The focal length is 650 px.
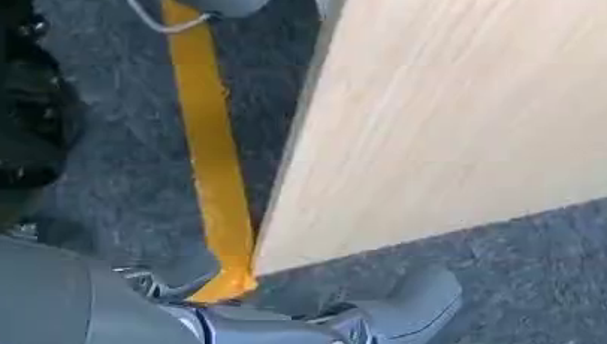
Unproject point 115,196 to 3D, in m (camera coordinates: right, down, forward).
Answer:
(-0.229, 0.029, 0.787)

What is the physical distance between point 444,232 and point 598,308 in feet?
0.80

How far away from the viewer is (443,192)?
685 millimetres

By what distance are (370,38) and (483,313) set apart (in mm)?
615

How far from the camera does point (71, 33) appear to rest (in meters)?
0.84

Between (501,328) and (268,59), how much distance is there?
474 millimetres

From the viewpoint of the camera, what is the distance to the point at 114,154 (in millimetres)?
804

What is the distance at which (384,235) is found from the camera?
78.6cm

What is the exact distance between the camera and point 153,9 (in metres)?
0.88

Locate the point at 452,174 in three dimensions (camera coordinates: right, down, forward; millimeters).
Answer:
(143, 1, 628)

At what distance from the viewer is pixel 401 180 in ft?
1.95

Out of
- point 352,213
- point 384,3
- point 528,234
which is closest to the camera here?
point 384,3

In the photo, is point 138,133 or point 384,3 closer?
point 384,3

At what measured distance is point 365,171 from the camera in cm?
54.2

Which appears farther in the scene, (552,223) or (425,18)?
(552,223)

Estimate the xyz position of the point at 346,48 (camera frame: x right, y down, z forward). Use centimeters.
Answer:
(2.2, -6.5, 33.8)

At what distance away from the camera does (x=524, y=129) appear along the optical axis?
553 mm

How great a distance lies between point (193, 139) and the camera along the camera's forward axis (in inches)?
32.81

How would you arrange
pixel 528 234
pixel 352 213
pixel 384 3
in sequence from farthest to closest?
pixel 528 234, pixel 352 213, pixel 384 3

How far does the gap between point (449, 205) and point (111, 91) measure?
1.459ft

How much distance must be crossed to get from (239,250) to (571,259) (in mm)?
466

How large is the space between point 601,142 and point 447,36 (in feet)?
1.28
